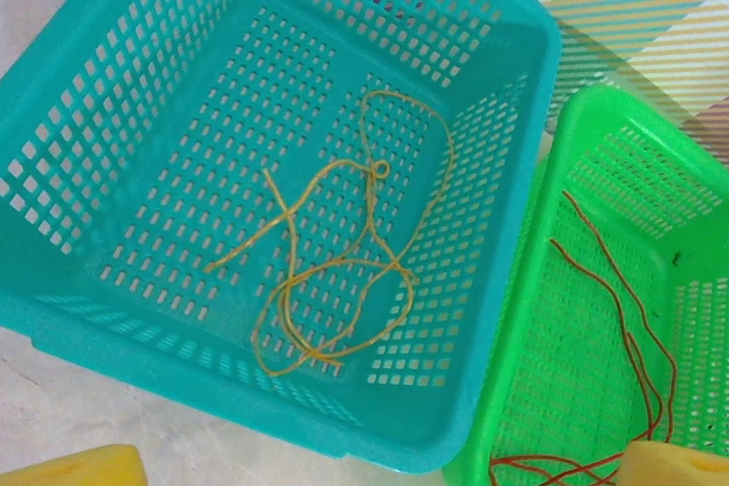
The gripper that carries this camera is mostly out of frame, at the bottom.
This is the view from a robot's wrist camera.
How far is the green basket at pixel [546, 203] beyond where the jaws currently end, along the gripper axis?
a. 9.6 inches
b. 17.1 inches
a.
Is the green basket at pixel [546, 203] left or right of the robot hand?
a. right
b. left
a.
